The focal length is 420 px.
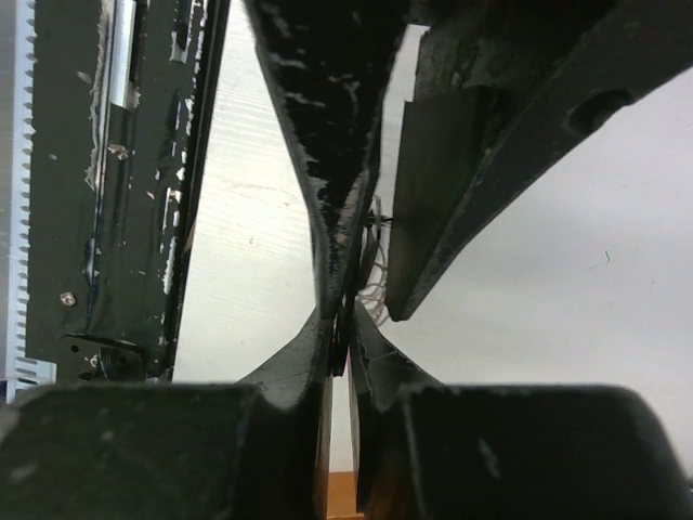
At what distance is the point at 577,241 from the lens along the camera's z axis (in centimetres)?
31.0

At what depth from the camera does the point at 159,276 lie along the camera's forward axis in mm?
328

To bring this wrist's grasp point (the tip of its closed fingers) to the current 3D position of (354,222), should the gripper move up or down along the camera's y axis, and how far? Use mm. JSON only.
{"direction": "up", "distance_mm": 24}

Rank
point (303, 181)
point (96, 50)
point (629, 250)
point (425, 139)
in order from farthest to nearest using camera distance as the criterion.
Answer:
point (629, 250)
point (96, 50)
point (425, 139)
point (303, 181)

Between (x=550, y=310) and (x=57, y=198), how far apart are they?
0.382 m

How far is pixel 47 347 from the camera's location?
1.125ft

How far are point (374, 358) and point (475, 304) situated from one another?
251 millimetres

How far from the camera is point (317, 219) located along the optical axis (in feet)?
0.265

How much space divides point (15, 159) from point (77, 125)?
57 millimetres

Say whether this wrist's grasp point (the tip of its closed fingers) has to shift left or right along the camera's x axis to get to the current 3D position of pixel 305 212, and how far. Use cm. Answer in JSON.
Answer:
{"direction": "left", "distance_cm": 2.8}

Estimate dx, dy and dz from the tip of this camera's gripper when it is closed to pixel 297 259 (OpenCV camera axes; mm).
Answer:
(-35, -18, 173)

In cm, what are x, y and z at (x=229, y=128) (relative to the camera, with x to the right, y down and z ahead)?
(-8.3, -9.5, 30.0)

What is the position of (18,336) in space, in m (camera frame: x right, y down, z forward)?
(-0.269, 0.062, 0.344)

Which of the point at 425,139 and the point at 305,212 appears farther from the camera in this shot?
the point at 305,212

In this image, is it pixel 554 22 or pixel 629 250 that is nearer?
pixel 554 22

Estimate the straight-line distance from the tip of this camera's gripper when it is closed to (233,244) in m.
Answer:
0.193

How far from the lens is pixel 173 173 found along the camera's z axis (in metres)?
0.308

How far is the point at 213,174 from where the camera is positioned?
30.8cm

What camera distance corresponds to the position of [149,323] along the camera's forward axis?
33.8 cm

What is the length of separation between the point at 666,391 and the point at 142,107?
0.458 meters

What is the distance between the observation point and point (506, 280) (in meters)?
0.320

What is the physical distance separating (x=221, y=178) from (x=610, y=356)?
1.087 feet

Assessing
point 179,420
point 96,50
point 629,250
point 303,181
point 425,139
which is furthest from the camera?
point 629,250

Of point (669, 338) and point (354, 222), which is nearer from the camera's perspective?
point (354, 222)

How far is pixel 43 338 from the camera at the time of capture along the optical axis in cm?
34.1

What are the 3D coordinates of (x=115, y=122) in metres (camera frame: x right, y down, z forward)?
(-0.165, -0.099, 0.298)

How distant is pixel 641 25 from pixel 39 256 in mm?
388
